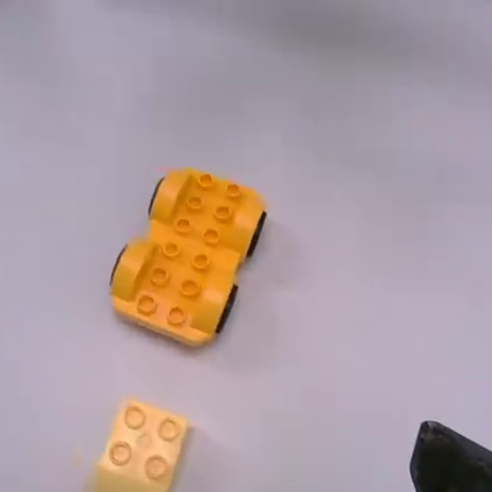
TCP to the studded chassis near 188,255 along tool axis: 14.6 centimeters
